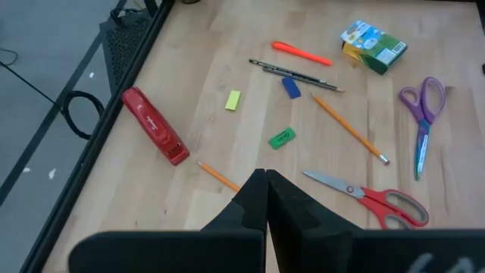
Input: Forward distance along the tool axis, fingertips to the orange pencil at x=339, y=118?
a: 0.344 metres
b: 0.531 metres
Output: a
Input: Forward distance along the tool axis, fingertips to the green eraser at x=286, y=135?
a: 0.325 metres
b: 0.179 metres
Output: a
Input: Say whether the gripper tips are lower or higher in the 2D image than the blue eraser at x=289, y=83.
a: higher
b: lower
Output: b
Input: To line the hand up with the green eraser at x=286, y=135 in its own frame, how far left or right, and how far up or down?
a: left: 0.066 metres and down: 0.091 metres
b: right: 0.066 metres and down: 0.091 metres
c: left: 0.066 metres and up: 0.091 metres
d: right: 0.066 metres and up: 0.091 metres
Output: b
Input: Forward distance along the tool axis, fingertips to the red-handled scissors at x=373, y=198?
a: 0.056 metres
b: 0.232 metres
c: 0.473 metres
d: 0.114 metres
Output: b
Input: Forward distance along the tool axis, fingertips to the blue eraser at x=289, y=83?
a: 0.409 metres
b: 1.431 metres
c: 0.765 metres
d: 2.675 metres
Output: a
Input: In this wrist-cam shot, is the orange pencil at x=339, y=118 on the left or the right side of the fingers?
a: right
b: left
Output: a
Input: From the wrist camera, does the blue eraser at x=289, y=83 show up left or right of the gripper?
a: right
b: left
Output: a
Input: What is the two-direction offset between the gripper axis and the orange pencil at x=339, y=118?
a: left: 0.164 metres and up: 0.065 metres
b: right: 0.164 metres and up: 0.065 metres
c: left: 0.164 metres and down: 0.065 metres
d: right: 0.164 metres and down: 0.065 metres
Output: d
